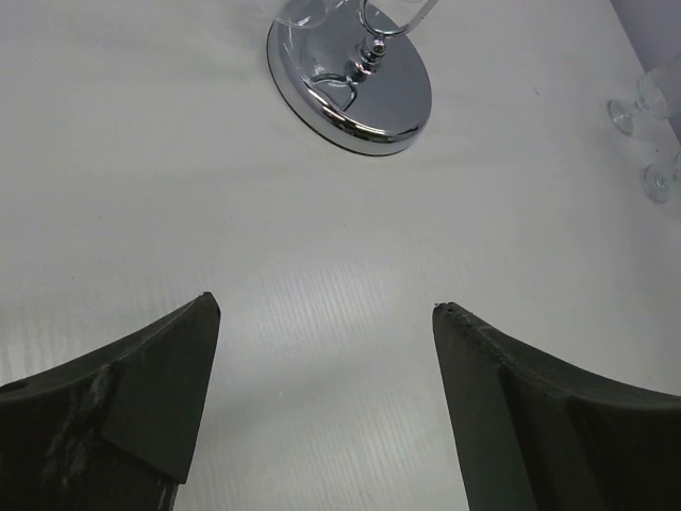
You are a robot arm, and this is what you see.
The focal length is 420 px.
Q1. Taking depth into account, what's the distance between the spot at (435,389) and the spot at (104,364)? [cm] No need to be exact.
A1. 25 centimeters

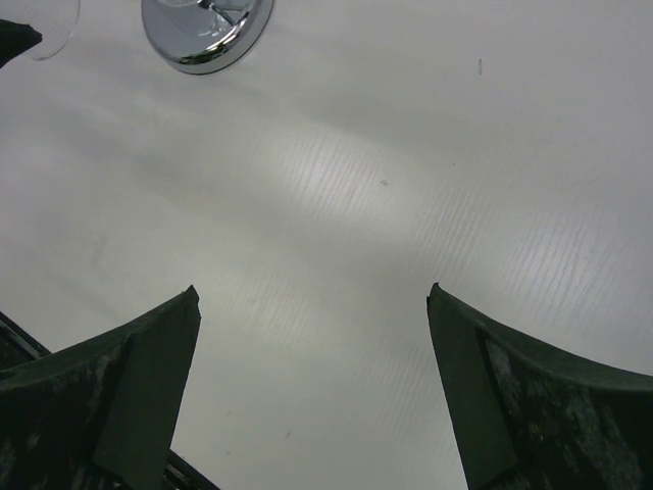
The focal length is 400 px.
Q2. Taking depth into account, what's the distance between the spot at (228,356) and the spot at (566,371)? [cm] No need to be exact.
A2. 34 centimeters

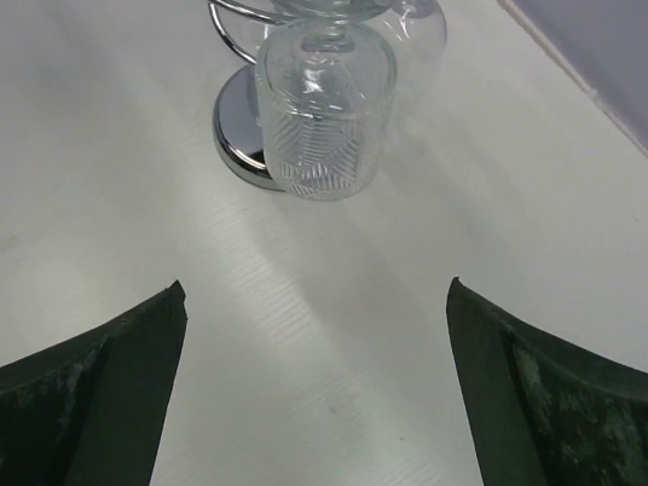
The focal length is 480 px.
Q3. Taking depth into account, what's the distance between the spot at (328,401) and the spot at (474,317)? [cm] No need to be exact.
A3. 27 centimeters

